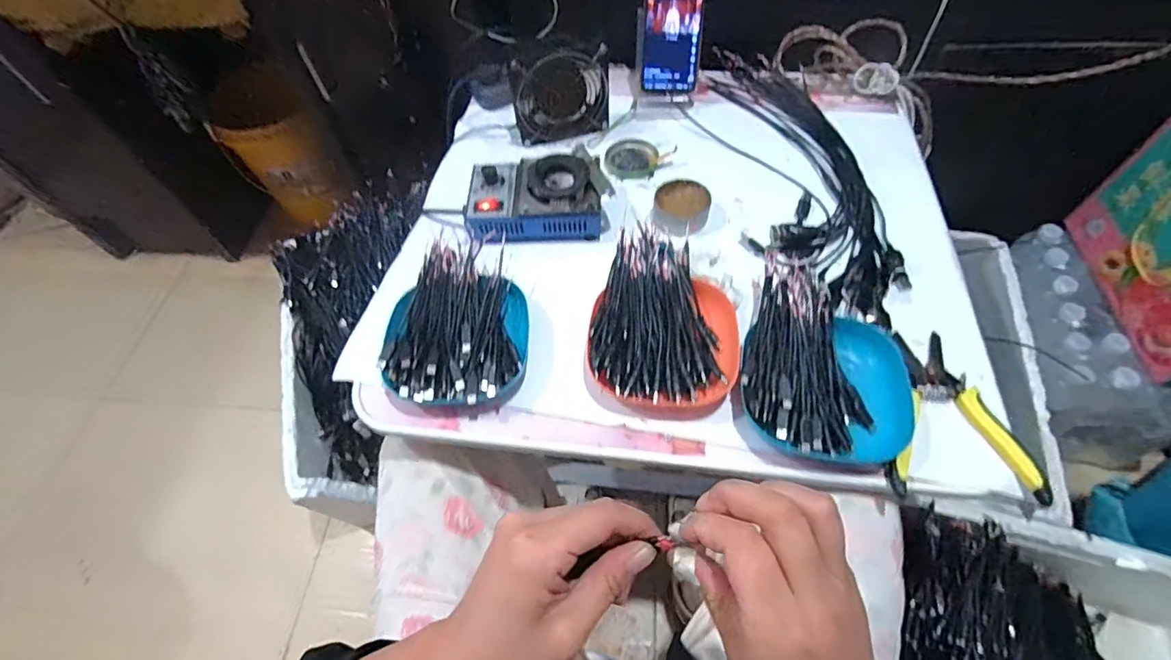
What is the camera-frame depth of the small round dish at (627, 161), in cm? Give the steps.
Edge pixels: (603, 159), (659, 159)
Physical span across the line of sight ≈ 7.2 cm
Span in the image = 659 - 603 = 56 px
Focal length ≈ 520 px
Distance from the camera = focal length × physical span / span in the image = 520 × 7.2 / 56 = 66.9 cm
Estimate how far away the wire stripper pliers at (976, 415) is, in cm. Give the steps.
Edge pixels: (897, 332), (897, 484)
Physical span across the line of sight ≈ 13.3 cm
Span in the image = 484 - 332 = 152 px
Distance from the camera = focal length × physical span / span in the image = 520 × 13.3 / 152 = 45.5 cm
